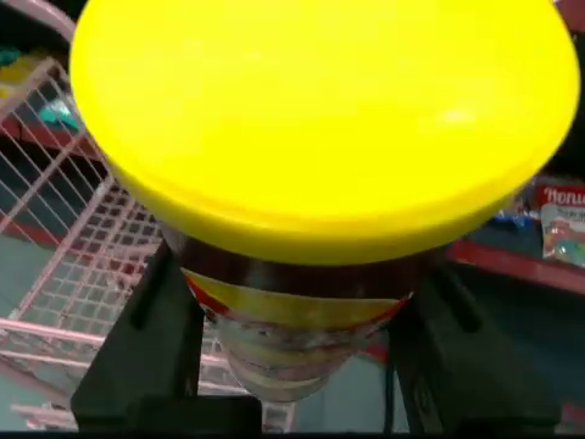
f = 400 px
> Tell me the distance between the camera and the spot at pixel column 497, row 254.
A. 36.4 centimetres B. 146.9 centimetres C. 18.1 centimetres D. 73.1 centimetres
D
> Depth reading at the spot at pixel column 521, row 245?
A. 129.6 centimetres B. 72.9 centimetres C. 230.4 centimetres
B
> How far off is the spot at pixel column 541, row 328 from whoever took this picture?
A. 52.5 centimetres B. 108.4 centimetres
B
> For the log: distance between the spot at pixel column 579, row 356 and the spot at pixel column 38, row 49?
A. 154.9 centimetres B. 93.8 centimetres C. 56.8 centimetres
A
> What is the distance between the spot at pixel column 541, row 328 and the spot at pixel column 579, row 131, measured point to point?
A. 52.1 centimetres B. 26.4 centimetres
A
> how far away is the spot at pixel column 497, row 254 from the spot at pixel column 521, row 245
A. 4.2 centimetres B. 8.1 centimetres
A
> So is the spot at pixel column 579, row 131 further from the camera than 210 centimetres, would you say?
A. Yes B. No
B
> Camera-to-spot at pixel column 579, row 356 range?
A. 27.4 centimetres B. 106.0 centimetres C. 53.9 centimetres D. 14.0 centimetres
B
